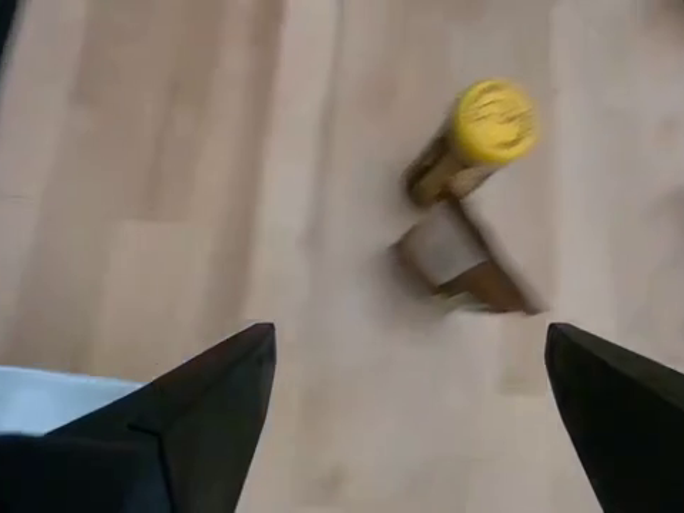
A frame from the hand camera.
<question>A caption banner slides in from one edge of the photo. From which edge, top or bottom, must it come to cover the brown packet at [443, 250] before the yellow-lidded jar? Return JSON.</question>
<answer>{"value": "bottom"}</answer>
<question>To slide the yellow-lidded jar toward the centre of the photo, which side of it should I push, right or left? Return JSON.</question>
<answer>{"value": "right"}</answer>
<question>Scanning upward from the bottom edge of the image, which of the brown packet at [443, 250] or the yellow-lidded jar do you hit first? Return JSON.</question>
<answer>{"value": "the brown packet"}</answer>
